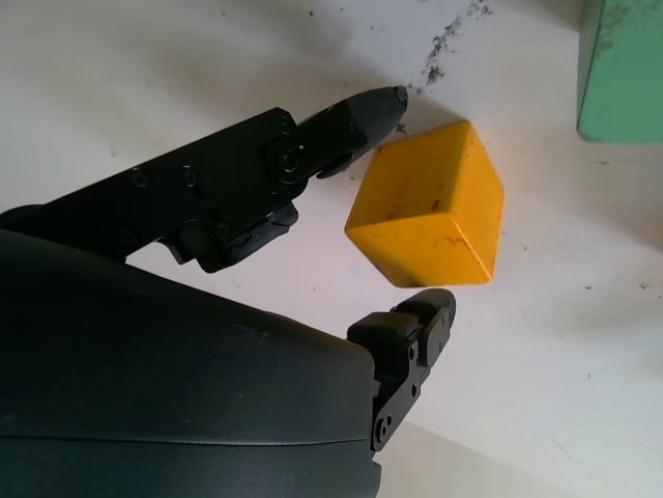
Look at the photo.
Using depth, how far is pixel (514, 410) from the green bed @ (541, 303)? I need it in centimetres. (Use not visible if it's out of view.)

not visible

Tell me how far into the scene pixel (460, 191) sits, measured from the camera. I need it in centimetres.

14.1 cm

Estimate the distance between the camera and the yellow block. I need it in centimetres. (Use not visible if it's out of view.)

14.0 cm

